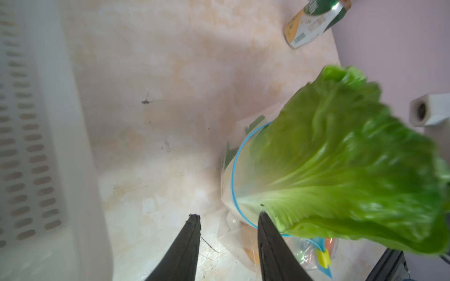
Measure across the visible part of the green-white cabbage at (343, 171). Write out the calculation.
True span ≈ 11.1 cm
Endpoints: (334, 237), (357, 70)
Apparent span = √((357 − 334)² + (237 − 70)²) = 169 px
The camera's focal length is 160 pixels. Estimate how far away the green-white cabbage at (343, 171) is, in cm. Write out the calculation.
Distance = focal length × true span / apparent span = 160 × 11.1 / 169 = 10.5 cm
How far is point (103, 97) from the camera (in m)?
0.180
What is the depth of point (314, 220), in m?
0.117
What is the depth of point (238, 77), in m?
0.283
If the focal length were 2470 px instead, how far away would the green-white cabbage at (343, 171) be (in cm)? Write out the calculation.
Distance = focal length × true span / apparent span = 2470 × 11.1 / 169 = 162.2 cm
